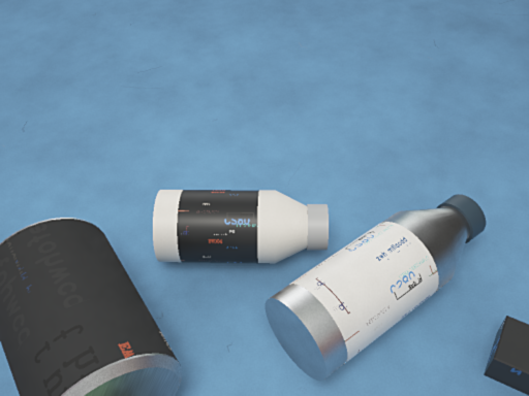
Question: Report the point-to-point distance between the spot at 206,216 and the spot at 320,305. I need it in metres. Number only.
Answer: 0.096

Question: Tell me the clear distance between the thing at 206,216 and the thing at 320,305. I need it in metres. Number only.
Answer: 0.012

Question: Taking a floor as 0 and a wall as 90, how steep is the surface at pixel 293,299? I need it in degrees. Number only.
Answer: 18

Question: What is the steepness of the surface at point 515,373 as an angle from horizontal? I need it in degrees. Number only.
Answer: 89

